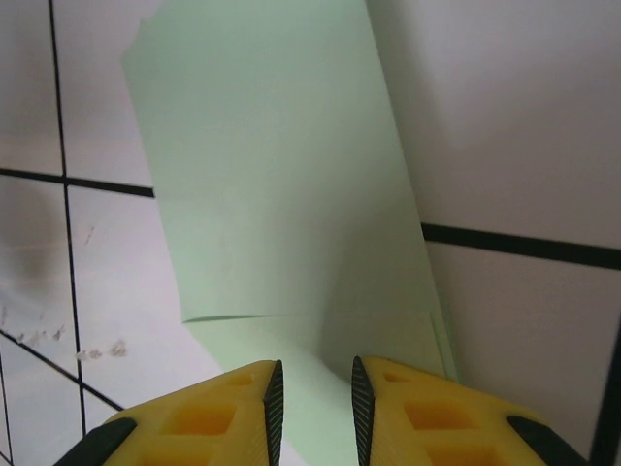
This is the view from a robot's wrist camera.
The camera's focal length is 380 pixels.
point column 519, row 398 depth (from camera) ... 8.2cm
point column 317, row 346 distance from lens ... 10.8cm
point column 505, row 19 distance from lens ... 7.3cm
distance camera to point column 55, row 256 ... 18.5cm
point column 382, row 183 camera depth ... 9.1cm
